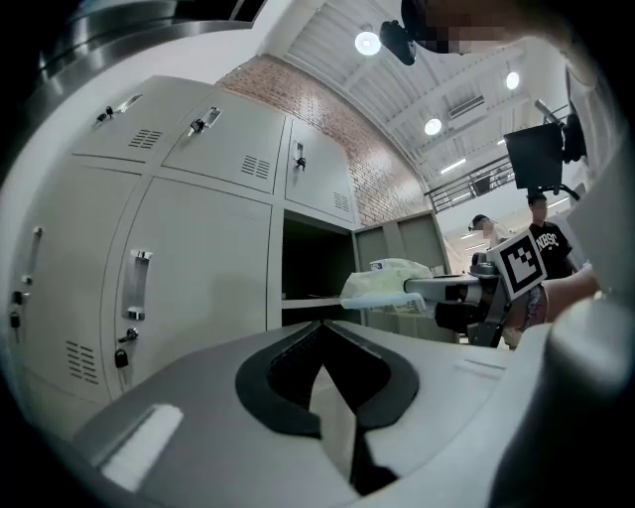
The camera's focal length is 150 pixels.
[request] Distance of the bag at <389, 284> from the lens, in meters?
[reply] 0.218 meters
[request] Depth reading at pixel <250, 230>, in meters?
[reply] 0.281 meters
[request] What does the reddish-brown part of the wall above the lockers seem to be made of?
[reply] Brick
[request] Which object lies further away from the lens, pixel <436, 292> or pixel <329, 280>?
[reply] Pixel <329, 280>
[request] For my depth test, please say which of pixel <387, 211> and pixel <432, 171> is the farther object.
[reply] Pixel <432, 171>
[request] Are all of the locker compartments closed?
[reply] No, one of the compartments is open.
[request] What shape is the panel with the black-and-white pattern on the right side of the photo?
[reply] The patterned panel is square.
